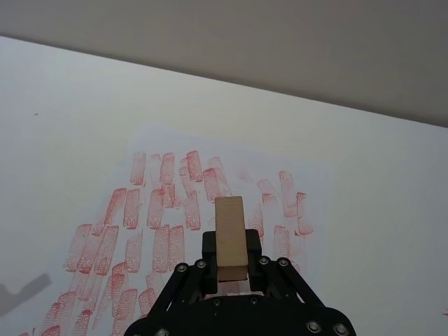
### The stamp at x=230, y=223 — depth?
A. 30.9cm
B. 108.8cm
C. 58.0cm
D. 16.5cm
D

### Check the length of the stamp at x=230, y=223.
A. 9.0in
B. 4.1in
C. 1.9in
C

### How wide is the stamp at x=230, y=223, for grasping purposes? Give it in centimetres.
1.7cm

